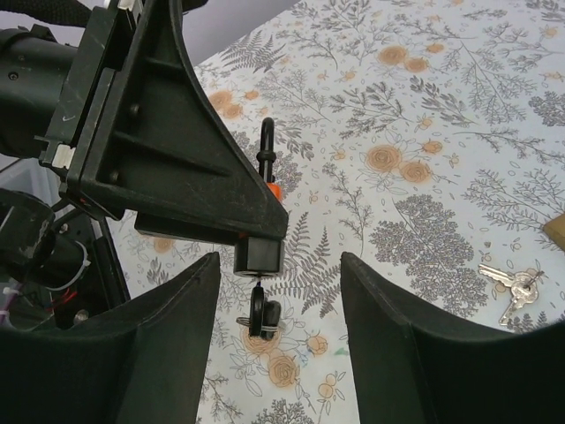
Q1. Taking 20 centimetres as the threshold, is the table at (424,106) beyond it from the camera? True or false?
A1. true

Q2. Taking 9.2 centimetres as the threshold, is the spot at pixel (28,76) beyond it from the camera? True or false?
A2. true

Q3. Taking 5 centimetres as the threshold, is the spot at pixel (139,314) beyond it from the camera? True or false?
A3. true

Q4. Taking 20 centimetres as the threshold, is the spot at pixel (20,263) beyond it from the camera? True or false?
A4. true

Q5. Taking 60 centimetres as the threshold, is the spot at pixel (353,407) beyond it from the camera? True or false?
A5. false

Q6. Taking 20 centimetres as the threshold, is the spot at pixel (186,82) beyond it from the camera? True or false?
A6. false

